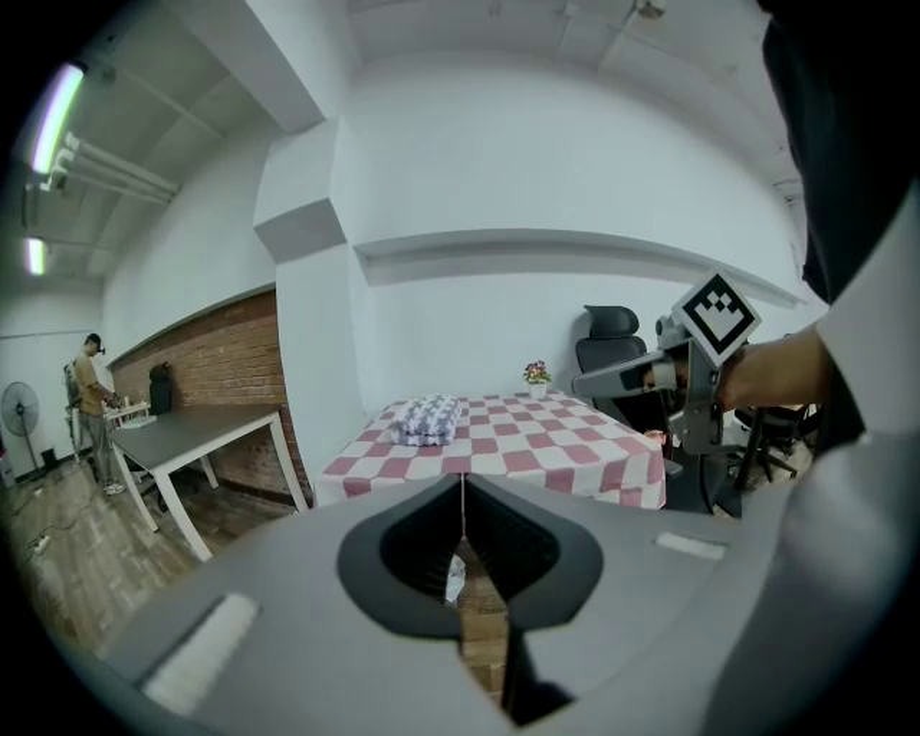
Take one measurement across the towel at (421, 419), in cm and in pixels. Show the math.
Actual span ≈ 17.4 cm
Edges: (393, 419), (457, 419)
Apparent span = 457 - 393 = 64 px
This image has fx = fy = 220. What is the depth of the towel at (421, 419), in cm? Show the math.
Distance = focal length · actual span / apparent span = 220 · 17.4 / 64 = 59.8 cm
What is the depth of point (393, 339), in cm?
102.1
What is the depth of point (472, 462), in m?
0.458
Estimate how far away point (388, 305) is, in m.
1.005
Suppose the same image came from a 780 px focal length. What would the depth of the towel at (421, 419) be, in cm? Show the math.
Distance = focal length · actual span / apparent span = 780 · 17.4 / 64 = 212.1 cm
